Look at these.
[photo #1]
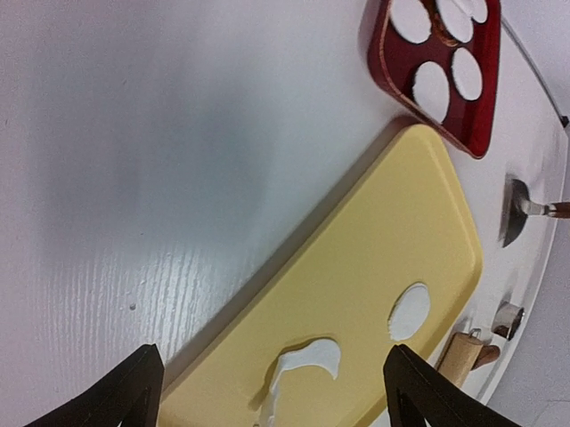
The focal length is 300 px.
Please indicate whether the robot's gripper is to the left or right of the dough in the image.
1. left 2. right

1

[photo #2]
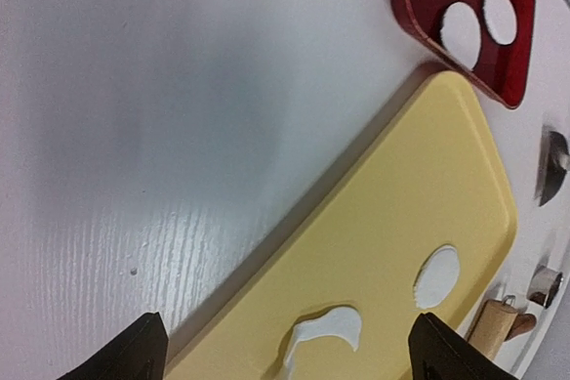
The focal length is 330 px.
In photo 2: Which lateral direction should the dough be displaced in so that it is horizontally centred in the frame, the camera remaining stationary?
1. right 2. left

2

